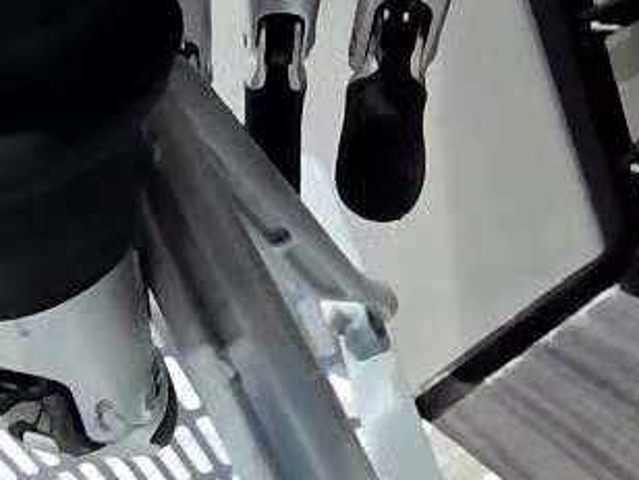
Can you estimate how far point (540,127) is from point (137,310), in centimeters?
77.7 centimeters
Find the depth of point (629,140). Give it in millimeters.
841 millimeters
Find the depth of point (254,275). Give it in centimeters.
8.9 centimeters
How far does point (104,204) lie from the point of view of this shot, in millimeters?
71 millimeters
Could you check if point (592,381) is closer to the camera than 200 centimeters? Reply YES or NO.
YES
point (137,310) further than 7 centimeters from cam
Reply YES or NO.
YES
